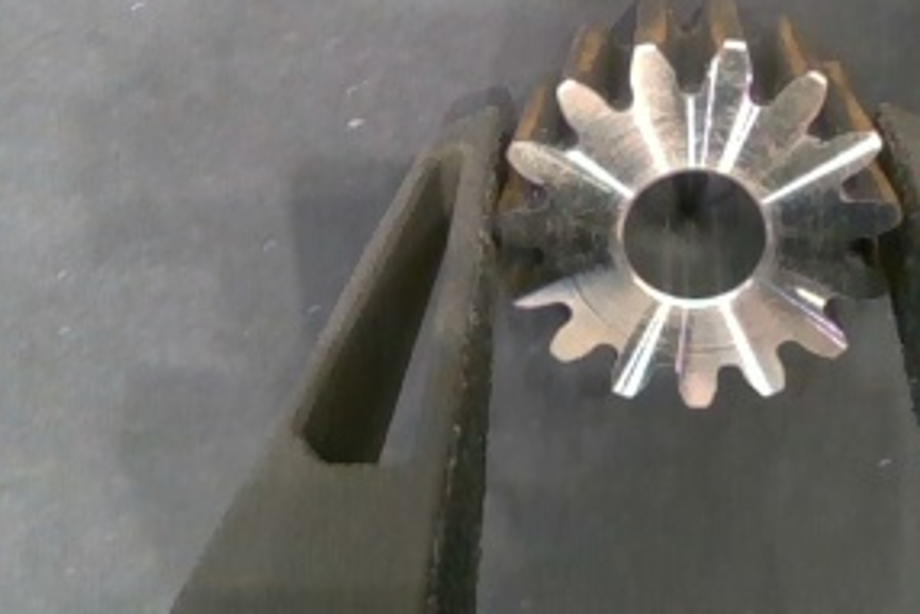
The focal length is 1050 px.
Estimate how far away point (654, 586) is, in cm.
15.8
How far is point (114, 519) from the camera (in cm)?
16.3
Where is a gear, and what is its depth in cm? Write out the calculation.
Location: (690, 152)
Edge pixels: (553, 230), (896, 207)
Size in pixels = √((896 − 553)² + (230 − 207)²) = 344 px
Real size ≈ 3.5 cm
Distance from the camera = focal length × real size ÷ size in pixels = 1050 × 3.5 ÷ 344 = 10.7 cm
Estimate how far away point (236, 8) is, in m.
0.129
